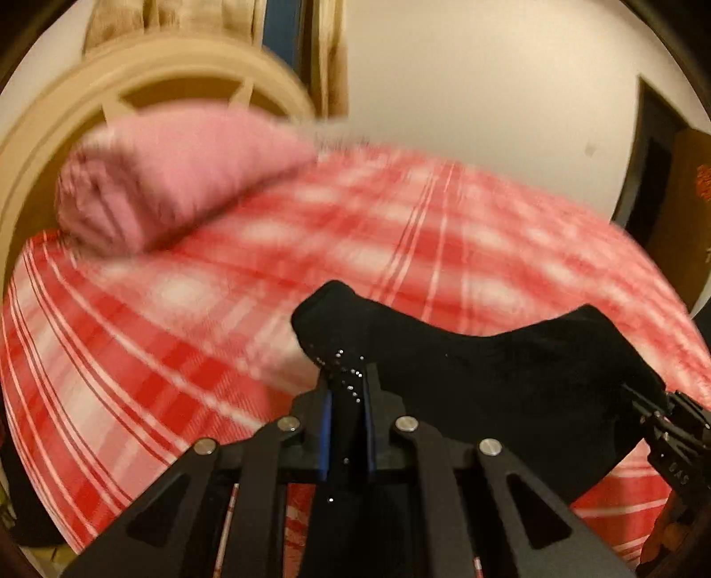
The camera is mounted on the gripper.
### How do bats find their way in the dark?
Many bats use echolocation, making sounds and listening for the echoes.

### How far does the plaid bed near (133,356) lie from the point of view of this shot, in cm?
It's roughly 19.5 centimeters from the lens.

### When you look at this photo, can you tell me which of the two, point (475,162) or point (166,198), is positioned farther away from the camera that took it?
The farther one is point (475,162).

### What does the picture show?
It shows a black gripper at a dark piece of fabric over a bed with a red and white plaid cover.

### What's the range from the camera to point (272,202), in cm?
Close to 47.3 centimeters.

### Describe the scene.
A bed with a red and white plaid cover stands in a room with pale walls, with a pink rolled bundle near its rounded headboard. In the foreground, black gripper fingers are at a piece of black fabric with small shiny dots. A brown door stands open on the right, and curtains hang at the upper left.

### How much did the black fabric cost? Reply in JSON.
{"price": null, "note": "The price can't be told from the photo."}

